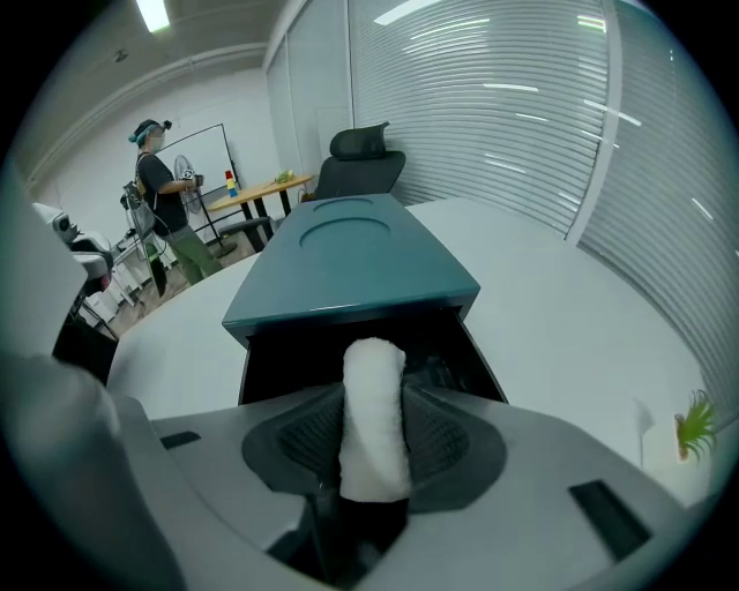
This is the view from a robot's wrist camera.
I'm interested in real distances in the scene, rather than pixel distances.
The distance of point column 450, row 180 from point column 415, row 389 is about 754mm.
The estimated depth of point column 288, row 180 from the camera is 1291mm.
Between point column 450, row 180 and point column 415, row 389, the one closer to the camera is point column 415, row 389.
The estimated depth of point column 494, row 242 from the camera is 294mm.
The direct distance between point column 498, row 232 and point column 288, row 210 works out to 1978mm.
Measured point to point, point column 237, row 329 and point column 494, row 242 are 401mm apart.
